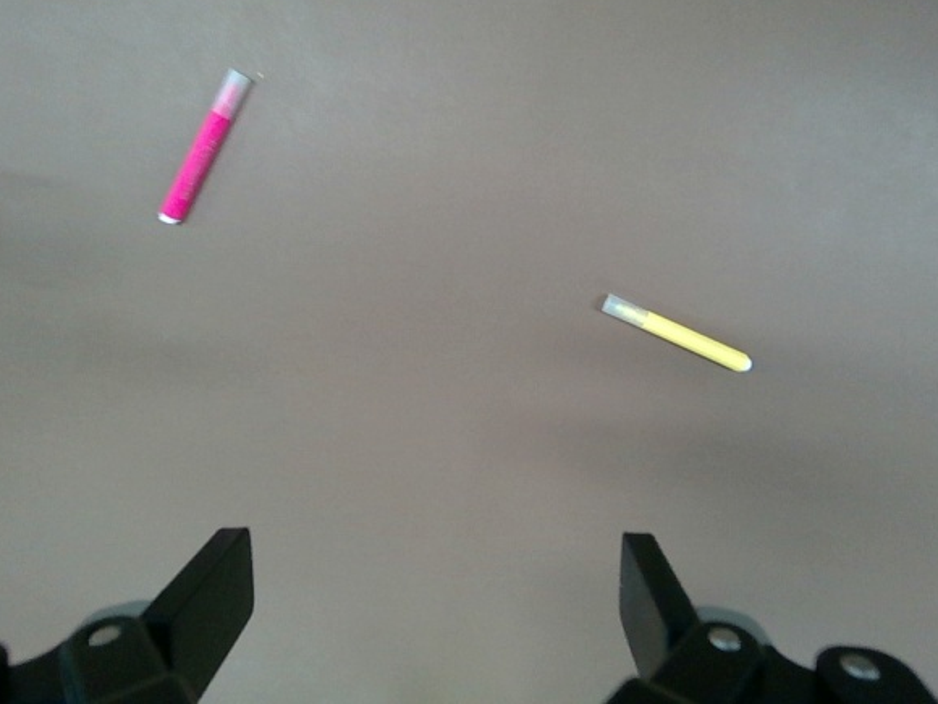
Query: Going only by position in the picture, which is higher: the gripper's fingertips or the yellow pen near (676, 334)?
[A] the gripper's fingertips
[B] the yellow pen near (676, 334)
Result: [B]
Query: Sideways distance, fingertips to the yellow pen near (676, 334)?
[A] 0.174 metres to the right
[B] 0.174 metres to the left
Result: [A]
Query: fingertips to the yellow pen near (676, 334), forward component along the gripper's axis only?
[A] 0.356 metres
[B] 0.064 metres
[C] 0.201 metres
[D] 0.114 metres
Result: [A]
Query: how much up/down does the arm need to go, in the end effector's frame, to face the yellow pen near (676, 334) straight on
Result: 0.005 metres up
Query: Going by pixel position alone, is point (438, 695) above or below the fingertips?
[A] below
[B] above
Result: [A]
